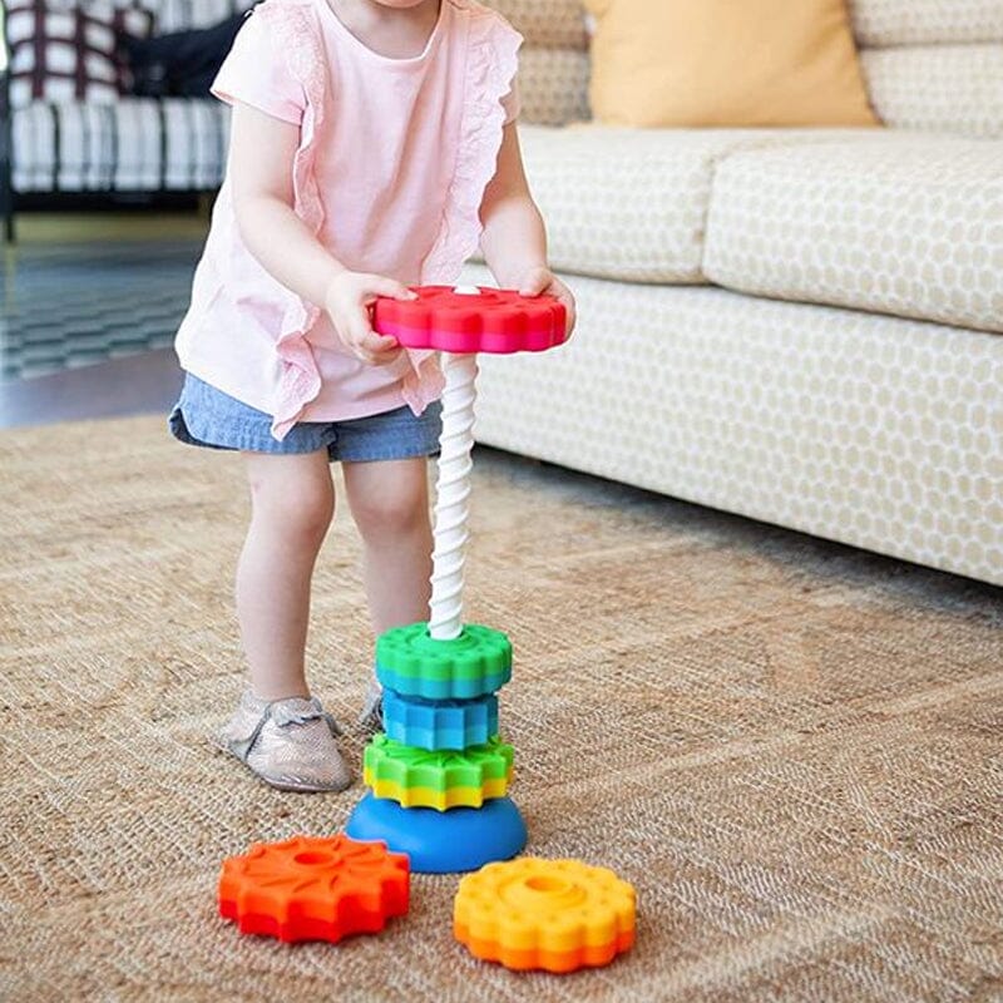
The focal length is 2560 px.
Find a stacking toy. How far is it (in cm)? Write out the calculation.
Position in the image: (446, 652)
Endpoints: (436, 873), (472, 286)
Apparent size = sqrt((472 - 436)^2 + (873 - 286)^2) = 588 px
True size ≈ 40.1 cm
Depth = focal length * true size / apparent size = 2560 * 40.1 / 588 = 174.6 cm
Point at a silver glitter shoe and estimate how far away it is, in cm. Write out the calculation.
Position in the image: (287, 744)
Endpoints: (231, 717), (351, 775)
Apparent size = sqrt((351 - 231)^2 + (775 - 717)^2) = 133 px
True size ≈ 10.0 cm
Depth = focal length * true size / apparent size = 2560 * 10.0 / 133 = 192.5 cm
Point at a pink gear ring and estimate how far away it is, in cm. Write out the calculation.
Position in the image: (473, 321)
Endpoints: (372, 316), (566, 324)
Apparent size = sqrt((566 - 372)^2 + (324 - 316)^2) = 194 px
True size ≈ 12.5 cm
Depth = focal length * true size / apparent size = 2560 * 12.5 / 194 = 164.9 cm
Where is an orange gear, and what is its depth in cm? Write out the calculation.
Position in the image: (315, 889)
Endpoints: (220, 892), (408, 884)
Apparent size = sqrt((408 - 220)^2 + (892 - 884)^2) = 188 px
True size ≈ 12.2 cm
Depth = focal length * true size / apparent size = 2560 * 12.2 / 188 = 166.1 cm
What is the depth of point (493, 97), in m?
1.908
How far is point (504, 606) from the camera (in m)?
2.359
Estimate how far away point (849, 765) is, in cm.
195.1
